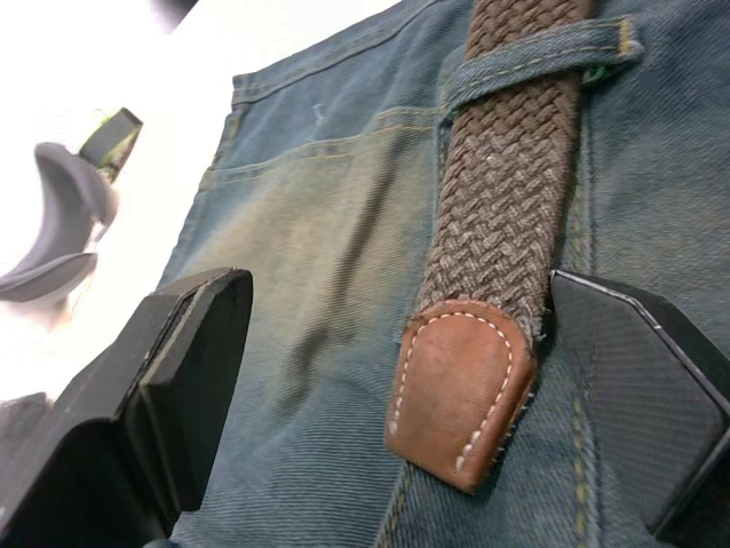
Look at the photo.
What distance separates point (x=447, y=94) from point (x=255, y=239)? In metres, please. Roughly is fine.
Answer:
0.11 metres
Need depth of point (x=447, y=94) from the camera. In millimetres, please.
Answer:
143 millimetres
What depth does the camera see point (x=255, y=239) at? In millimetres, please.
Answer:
211 millimetres
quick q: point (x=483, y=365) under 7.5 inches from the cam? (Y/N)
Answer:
Y
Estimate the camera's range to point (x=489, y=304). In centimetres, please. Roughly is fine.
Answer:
11 centimetres
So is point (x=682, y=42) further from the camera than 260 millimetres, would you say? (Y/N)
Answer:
N
